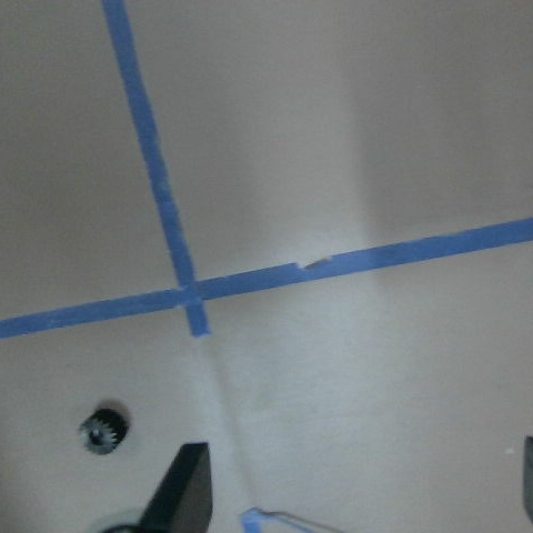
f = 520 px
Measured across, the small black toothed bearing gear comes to 0.027 metres.
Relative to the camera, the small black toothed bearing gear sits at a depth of 0.271 metres.
